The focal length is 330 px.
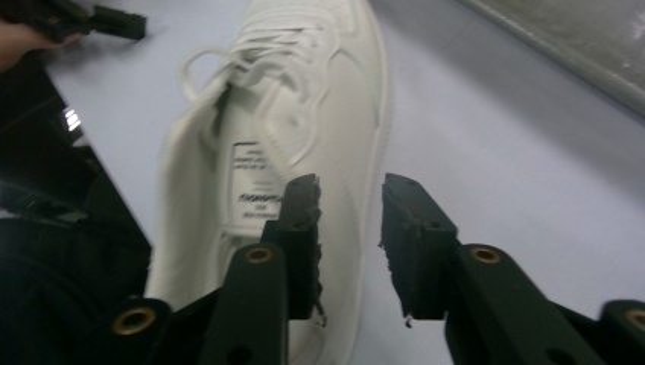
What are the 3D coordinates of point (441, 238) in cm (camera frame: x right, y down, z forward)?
(2.8, 1.3, 7.6)

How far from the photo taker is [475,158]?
0.678 feet

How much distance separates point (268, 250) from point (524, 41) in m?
0.240

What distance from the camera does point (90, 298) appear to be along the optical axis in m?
0.277

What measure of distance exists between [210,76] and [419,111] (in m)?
0.170

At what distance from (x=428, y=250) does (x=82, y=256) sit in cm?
34.1

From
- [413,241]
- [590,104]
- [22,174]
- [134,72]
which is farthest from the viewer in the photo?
[22,174]

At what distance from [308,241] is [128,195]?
0.738 ft

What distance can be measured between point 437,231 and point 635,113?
0.679 ft

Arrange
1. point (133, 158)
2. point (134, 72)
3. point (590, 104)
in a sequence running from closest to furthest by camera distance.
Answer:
point (590, 104), point (133, 158), point (134, 72)

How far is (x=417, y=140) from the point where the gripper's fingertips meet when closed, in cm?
12.4

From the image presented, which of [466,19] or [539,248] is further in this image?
[466,19]

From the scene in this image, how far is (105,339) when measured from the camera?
0.176ft

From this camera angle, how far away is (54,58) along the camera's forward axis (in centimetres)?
32.2

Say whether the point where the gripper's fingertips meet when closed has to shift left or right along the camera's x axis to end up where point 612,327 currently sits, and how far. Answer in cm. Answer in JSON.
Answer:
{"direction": "right", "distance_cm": 4.2}

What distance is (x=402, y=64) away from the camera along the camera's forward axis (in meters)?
0.239

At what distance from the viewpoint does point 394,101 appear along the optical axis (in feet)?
0.758

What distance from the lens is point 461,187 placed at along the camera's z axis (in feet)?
0.665

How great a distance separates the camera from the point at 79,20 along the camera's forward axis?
263mm

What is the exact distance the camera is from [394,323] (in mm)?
186

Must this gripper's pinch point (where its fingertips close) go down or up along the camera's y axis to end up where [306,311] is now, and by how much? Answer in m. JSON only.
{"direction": "down", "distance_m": 0.025}

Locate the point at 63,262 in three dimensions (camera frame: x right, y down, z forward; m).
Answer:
(-0.237, 0.074, 0.301)

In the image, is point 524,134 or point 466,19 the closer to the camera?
point 524,134

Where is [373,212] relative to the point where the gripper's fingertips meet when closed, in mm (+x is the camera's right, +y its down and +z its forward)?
(24, 12, 96)

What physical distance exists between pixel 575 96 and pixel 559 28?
51 millimetres

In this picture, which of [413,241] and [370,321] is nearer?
[413,241]

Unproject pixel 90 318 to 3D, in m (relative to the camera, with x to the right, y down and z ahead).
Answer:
(-0.186, 0.110, 0.263)
